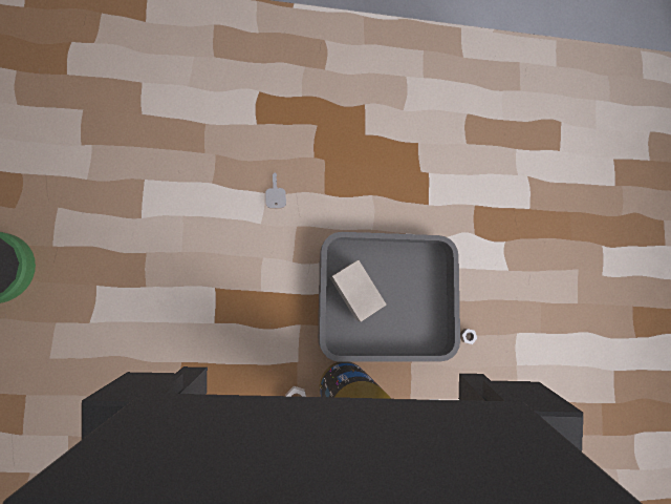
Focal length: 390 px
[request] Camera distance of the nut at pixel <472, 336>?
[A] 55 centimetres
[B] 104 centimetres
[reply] A
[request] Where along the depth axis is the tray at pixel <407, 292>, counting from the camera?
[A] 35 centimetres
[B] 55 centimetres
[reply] B
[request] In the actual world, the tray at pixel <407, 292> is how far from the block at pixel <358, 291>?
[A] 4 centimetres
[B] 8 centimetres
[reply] B
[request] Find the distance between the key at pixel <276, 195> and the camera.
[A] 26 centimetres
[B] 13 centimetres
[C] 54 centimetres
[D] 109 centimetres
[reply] C
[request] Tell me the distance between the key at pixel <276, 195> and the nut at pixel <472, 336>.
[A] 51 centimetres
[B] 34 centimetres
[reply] B
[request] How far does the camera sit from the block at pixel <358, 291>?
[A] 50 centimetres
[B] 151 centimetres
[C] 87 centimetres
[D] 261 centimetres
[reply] A
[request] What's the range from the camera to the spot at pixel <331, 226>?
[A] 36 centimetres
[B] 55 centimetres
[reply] B
